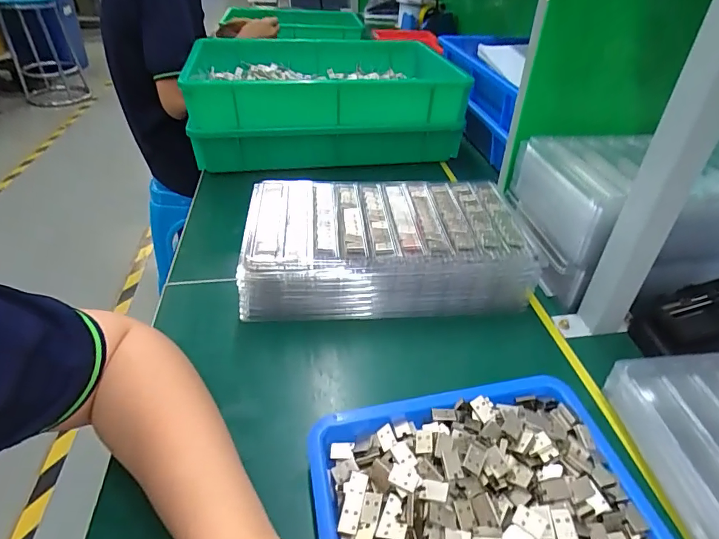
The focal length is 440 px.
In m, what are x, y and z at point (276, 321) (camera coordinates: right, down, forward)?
(-0.082, 0.052, 0.453)

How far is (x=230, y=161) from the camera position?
2.271 ft

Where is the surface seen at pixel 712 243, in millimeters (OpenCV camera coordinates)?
(367, -27, 436)

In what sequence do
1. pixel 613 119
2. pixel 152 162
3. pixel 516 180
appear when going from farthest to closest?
1. pixel 152 162
2. pixel 613 119
3. pixel 516 180

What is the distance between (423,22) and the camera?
1.54 metres

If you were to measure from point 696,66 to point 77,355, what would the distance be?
445 mm

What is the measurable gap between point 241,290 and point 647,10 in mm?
554

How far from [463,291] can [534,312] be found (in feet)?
0.27

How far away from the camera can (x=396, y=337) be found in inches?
18.12

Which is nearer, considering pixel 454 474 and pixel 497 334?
pixel 454 474

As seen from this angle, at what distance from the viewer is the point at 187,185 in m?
1.16

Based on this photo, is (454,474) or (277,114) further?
(277,114)

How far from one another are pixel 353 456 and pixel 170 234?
115.6 cm

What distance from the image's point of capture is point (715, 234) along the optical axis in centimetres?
43.0

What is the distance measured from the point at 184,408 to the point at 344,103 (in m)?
0.51

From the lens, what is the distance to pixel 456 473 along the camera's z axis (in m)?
0.30

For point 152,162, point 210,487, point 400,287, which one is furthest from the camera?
point 152,162

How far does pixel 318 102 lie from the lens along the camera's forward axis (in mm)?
647

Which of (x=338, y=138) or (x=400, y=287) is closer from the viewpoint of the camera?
(x=400, y=287)

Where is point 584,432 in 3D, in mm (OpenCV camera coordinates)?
(169, 122, 328)

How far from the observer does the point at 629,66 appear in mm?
547

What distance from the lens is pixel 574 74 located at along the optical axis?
540 millimetres

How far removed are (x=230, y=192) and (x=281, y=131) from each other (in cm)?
12.0
